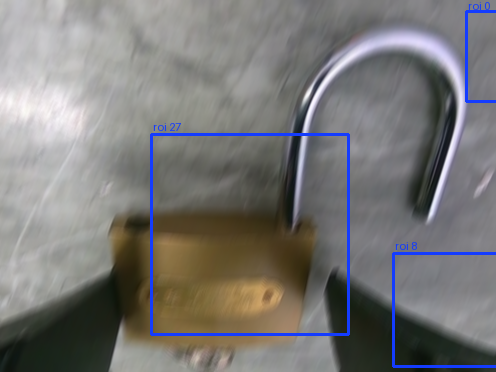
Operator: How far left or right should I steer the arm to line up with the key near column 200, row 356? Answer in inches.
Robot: 0.4 in left
